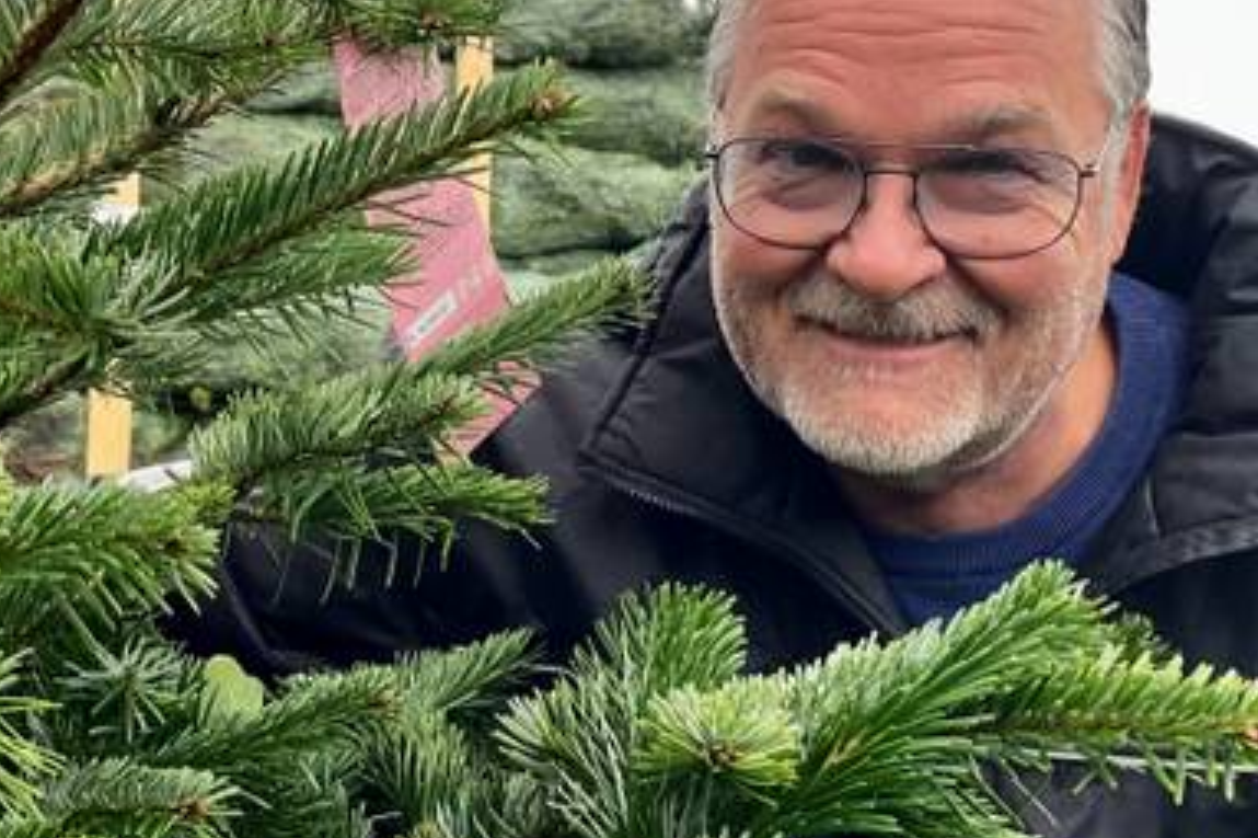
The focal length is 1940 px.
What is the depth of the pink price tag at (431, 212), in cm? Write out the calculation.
Edges: (352, 41), (426, 352)
True span ≈ 28.5 cm
Span in the image = sqrt((426 - 352)^2 + (352 - 41)^2) = 320 px
Depth = focal length * true span / span in the image = 1940 * 28.5 / 320 = 172.8 cm
